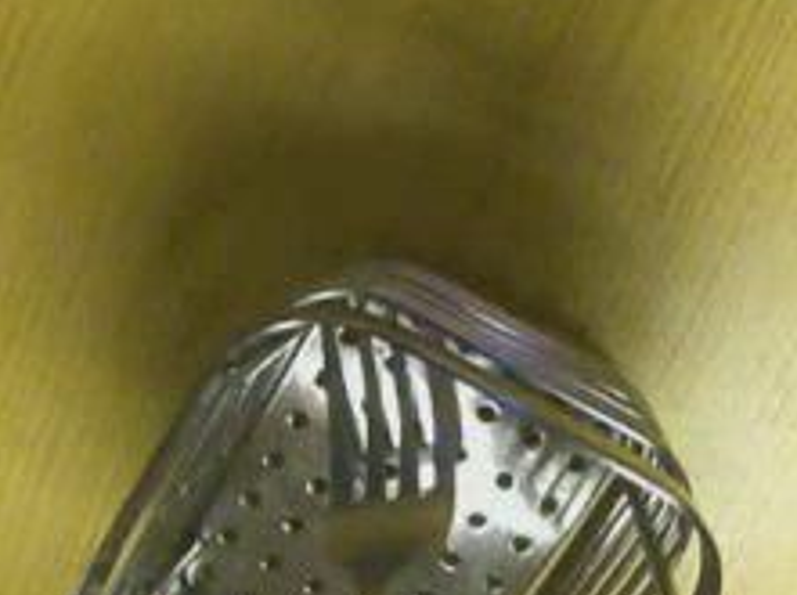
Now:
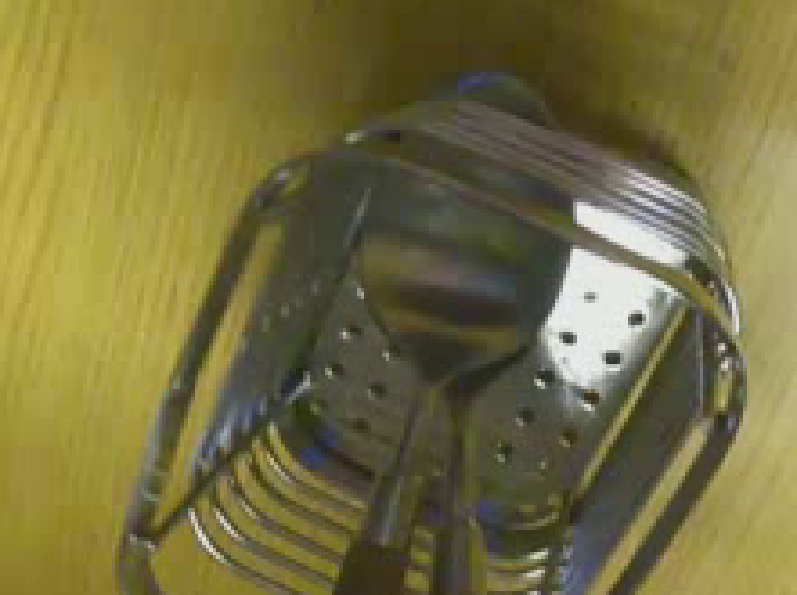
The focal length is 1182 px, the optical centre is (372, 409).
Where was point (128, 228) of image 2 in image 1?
[10, 358]
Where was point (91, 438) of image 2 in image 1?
out of view
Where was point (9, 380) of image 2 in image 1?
out of view
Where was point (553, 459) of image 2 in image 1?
out of view
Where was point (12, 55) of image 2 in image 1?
out of view
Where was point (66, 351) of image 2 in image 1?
out of view
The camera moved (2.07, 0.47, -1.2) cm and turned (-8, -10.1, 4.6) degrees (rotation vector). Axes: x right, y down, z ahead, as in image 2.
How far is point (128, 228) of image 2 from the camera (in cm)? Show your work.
Same point in image 1: (10, 358)
Lens distortion: too large to triangulate
Depth by eye ~ 27.6 cm
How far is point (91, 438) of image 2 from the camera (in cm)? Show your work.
Same point in image 1: out of view, so can't triangulate
Depth by eye ~ 30.5 cm
